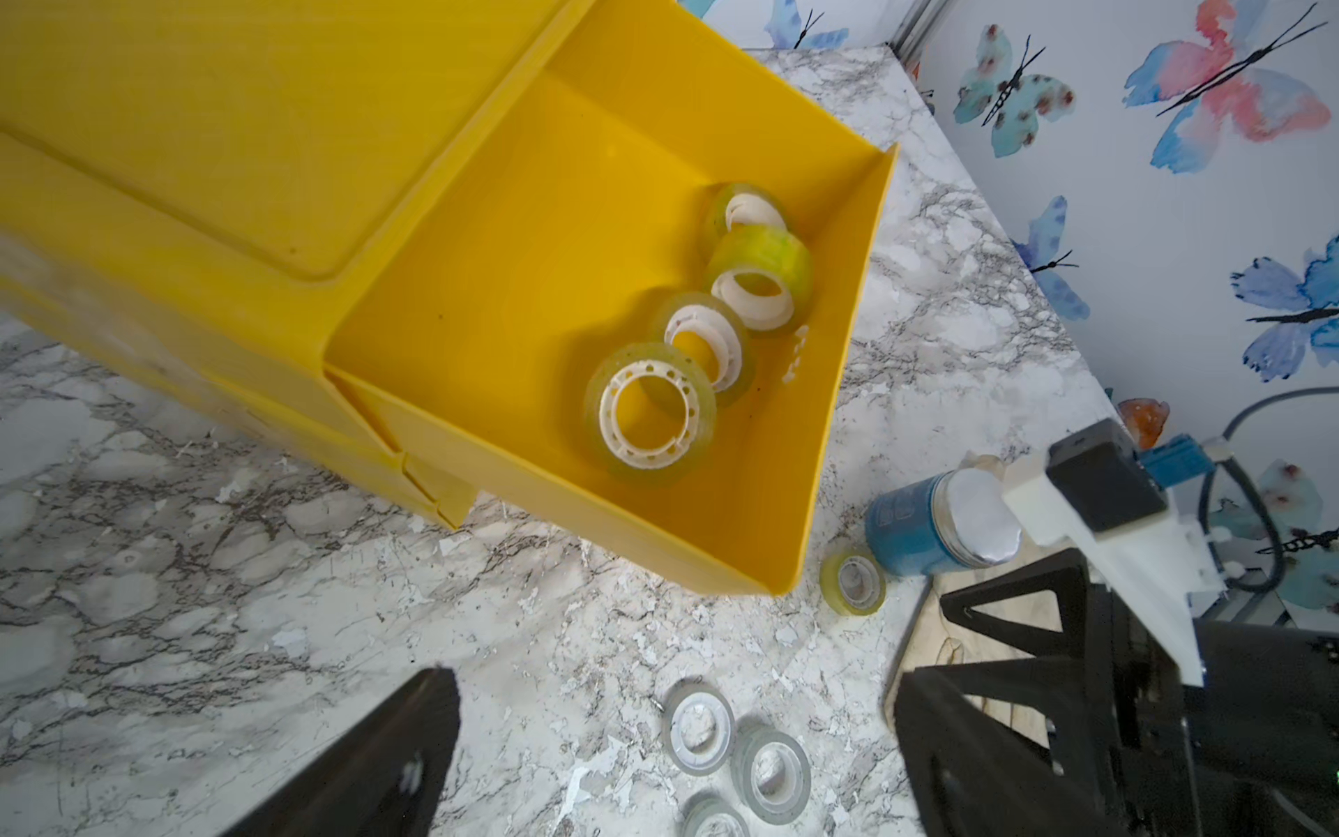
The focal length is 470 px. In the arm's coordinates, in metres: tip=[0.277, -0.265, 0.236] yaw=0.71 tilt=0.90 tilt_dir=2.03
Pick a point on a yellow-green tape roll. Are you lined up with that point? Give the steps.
Yellow-green tape roll: at (755, 251)
Spot straight below the gripper: (569, 656)
Gap right in the image ≈ 0.042 m
Gap up in the image ≈ 0.141 m
Image right, in the arm's axes = (cos(yaw), sin(yaw)) = (cos(0.71), sin(0.71)) = (0.758, 0.652)
Image up, in the arm's axes = (-sin(yaw), cos(yaw)) = (-0.652, 0.758)
Move = gap right × image right + gap up × image up = 0.042 × (0.758, 0.652) + 0.141 × (-0.652, 0.758) = (-0.060, 0.134) m
Target = tip + move = (0.277, -0.265) + (-0.060, 0.134) = (0.217, -0.131) m
Length of the move = √((-0.060)² + 0.134²) = 0.147 m
Lined up (within 0.02 m)? 0.147 ≥ 0.02, so no
